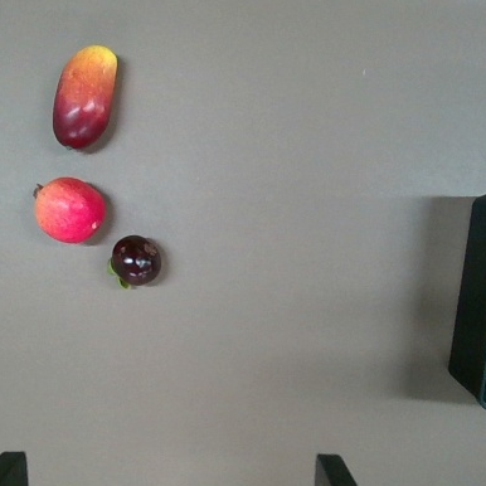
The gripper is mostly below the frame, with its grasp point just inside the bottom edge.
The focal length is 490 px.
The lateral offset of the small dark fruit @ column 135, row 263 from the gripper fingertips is 6.9 centimeters left.
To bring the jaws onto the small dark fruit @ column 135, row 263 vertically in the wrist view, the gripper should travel 6.3 centimeters up.
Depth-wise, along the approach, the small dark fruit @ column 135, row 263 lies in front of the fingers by 41.8 centimeters.
